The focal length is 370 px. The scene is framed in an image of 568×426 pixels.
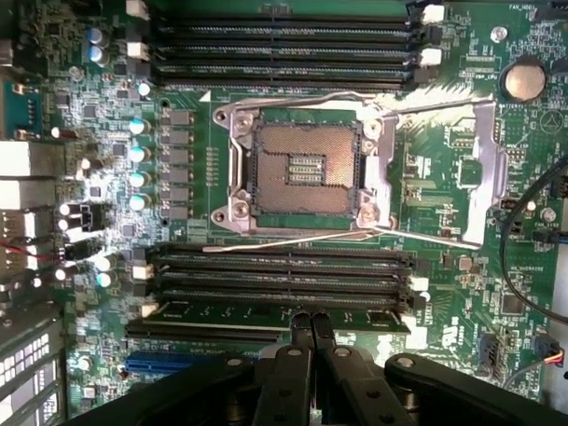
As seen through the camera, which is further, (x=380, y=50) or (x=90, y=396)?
(x=90, y=396)

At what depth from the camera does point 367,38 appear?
0.192m

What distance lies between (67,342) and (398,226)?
0.209m

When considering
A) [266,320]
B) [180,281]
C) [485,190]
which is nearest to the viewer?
[485,190]

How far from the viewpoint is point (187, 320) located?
186 millimetres

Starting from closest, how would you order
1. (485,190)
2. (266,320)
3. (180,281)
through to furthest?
(485,190)
(266,320)
(180,281)

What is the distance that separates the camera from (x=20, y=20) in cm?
20.0

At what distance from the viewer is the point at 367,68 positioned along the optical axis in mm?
193

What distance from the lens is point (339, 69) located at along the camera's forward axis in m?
0.195

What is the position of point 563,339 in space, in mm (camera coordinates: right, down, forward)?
(167, 76, 216)

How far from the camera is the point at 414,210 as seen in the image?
0.667ft

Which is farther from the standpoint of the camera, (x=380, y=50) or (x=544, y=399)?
(x=544, y=399)

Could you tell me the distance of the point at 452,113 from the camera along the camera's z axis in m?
0.197

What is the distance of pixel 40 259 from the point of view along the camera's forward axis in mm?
201

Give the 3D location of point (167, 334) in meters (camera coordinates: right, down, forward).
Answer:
(-0.067, 0.069, 0.208)

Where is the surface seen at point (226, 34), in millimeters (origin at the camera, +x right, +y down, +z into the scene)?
(-31, -95, 196)

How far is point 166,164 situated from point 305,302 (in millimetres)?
110

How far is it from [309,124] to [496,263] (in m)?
0.130

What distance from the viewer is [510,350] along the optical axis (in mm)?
210

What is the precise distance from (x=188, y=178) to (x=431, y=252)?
0.463 ft

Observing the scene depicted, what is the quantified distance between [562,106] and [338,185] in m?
0.127

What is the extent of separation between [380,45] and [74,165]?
0.182 m

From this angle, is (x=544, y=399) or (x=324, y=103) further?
(x=544, y=399)
